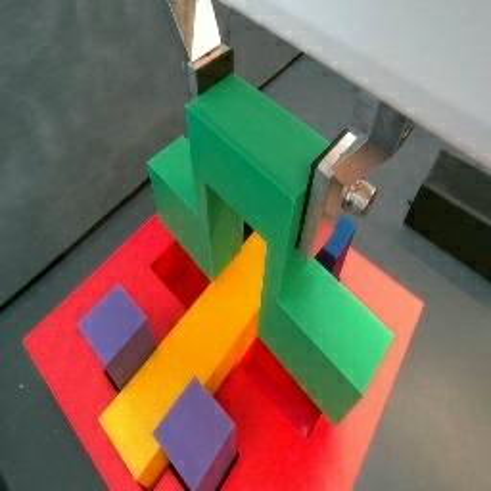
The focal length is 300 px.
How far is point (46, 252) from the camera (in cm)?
32.1
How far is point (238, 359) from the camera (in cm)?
22.6
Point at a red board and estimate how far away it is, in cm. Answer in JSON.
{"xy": [273, 453], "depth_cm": 19.4}
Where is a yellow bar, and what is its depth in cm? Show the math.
Pixel: (217, 330)
Edges: (168, 338), (225, 377)
Apparent size = √((225 − 168)² + (377 − 338)²) = 69 px
Physical size ≈ 4.5 cm
Depth = focal length × physical size ÷ apparent size = 300 × 4.5 ÷ 69 = 19.6 cm
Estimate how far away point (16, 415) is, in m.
0.255
